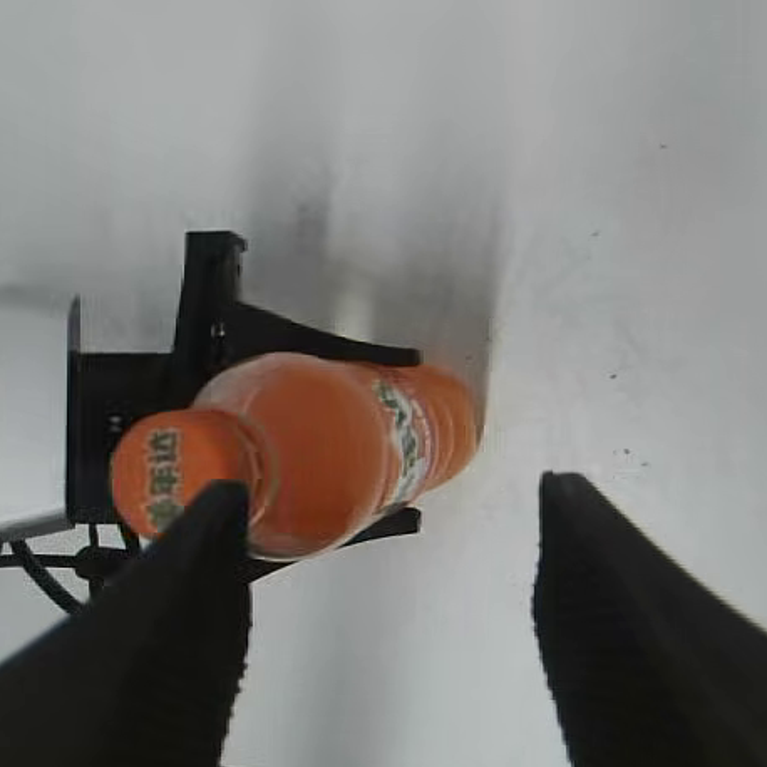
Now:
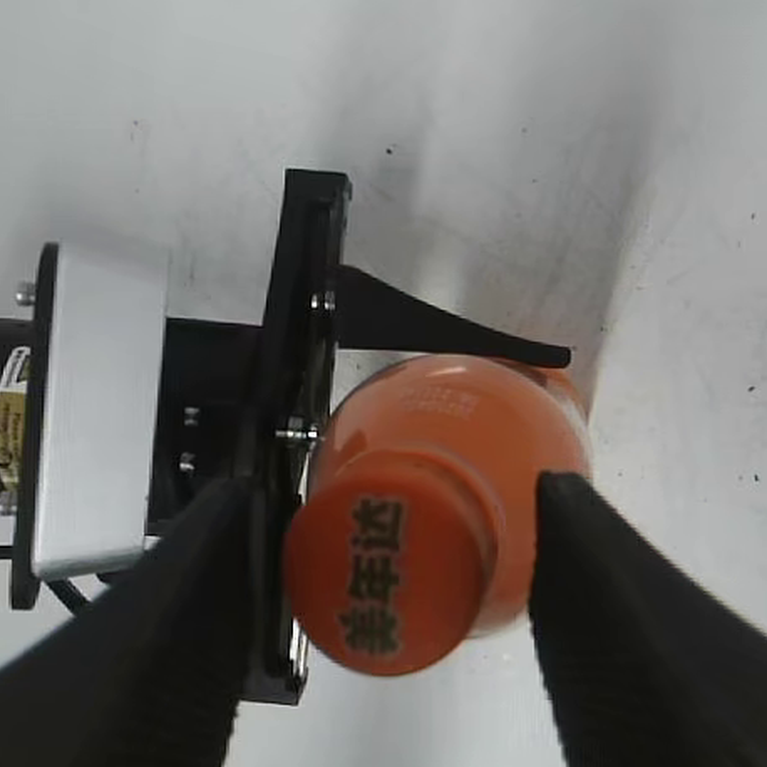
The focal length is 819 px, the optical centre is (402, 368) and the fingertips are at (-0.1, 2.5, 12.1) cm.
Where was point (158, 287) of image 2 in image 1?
[61, 321]
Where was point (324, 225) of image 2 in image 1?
[220, 272]
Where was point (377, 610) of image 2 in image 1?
[166, 500]
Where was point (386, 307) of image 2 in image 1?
[263, 330]
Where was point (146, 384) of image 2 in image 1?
[57, 392]
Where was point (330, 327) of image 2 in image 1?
[224, 349]
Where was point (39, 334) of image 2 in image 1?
out of view
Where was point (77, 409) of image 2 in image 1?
[9, 414]
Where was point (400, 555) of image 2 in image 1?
[177, 464]
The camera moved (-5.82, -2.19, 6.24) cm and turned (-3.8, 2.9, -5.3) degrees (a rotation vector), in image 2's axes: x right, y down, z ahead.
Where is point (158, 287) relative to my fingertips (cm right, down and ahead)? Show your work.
Match in image 1: (61, 321)
Lens distortion: small
Corrected for the turn = (61, 321) rotated by (3.8, -2.9, 5.3) degrees = (17, 230)
Disparity in x = 17 − 158 = -141 px
Pixels from centre = 17 − 402 = -385 px
Depth = (focal length × move right − pixels from centre × move ahead) ÷ disparity = (819 × (-5.82) − (-385) × 6.24) ÷ (-141) = (-4766.58 − (-2402.4)) ÷ (-141) = -2364.18 ÷ (-141) = 16.8 cm
Right of the camera = (x − centre x) × depth ÷ focal length = (158 − 402) × 16.8 ÷ 819 = -5.0 cm
Down from the camera = (y − centre y) × depth ÷ focal length = (287 − 368) × 16.8 ÷ 819 = -1.7 cm
Offset = (right, down, depth) − fingertips = (-5.0, -1.7, 16.8) − (-0.1, 2.5, 12.1) = (-4.9, -4.2, 4.7) cm
Between the fingers? no
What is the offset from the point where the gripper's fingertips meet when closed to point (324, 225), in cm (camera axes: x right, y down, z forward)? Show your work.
Match in image 1: (220, 272)
Lens distortion: small
Corrected for the turn = (220, 272) rotated by (3.8, -2.9, 5.3) degrees = (186, 196)
Disparity in x = 186 − 324 = -138 px
Pixels from centre = 186 − 402 = -216 px
Depth = (focal length × move right − pixels from centre × move ahead) ÷ disparity = (819 × (-5.82) − (-216) × 6.24) ÷ (-138) = (-4766.58 − (-1347.84)) ÷ (-138) = -3418.74 ÷ (-138) = 24.8 cm
Right of the camera = (x − centre x) × depth ÷ focal length = (324 − 402) × 24.8 ÷ 819 = -2.4 cm
Down from the camera = (y − centre y) × depth ÷ focal length = (225 − 368) × 24.8 ÷ 819 = -4.3 cm
Offset = (right, down, depth) − fingertips = (-2.4, -4.3, 24.8) − (-0.1, 2.5, 12.1) = (-2.3, -6.8, 12.7) cm
Between the fingers? no
